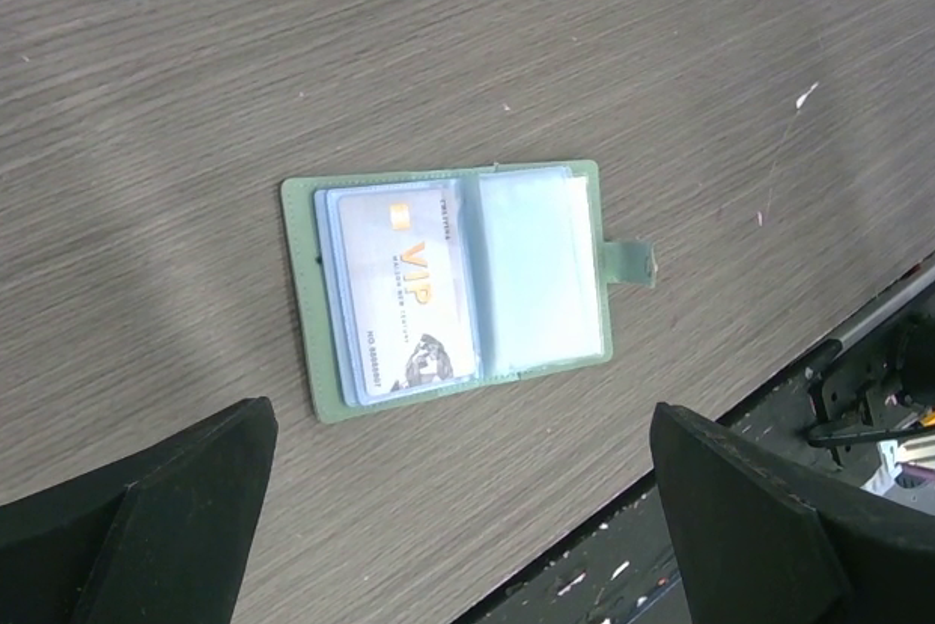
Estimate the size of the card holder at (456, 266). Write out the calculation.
Actual span: about 17.3 cm
Edge pixels: (298, 302), (651, 248)
Span in the image = sqrt((651 - 298)^2 + (302 - 248)^2) = 357 px
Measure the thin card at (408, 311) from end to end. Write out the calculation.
Actual span: about 8.7 cm
Edge pixels: (394, 189), (417, 386)
Span in the image = sqrt((417 - 394)^2 + (386 - 189)^2) = 198 px
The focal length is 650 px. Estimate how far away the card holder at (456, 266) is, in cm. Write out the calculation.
Depth = focal length * actual span / span in the image = 650 * 17.3 / 357 = 31.5 cm
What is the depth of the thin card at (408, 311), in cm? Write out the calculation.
Depth = focal length * actual span / span in the image = 650 * 8.7 / 198 = 28.6 cm
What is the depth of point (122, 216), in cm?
24.4
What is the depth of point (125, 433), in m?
0.249
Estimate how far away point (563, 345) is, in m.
0.324
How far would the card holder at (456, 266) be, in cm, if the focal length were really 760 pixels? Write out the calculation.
Depth = focal length * actual span / span in the image = 760 * 17.3 / 357 = 36.8 cm
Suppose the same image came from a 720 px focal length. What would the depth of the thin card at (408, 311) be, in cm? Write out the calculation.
Depth = focal length * actual span / span in the image = 720 * 8.7 / 198 = 31.6 cm
